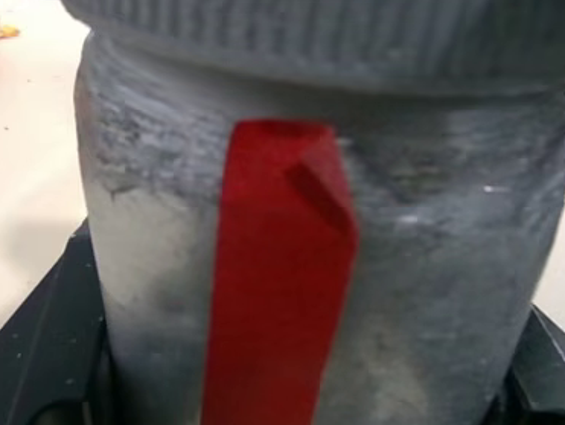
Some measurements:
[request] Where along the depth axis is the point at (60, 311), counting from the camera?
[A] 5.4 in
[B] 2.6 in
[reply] B
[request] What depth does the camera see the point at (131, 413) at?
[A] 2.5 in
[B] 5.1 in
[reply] A
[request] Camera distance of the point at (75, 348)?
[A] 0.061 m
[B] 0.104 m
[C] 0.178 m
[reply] A
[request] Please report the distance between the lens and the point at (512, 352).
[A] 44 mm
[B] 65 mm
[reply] B
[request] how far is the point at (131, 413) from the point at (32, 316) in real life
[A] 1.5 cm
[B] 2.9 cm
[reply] A
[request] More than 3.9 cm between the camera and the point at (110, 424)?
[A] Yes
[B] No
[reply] A
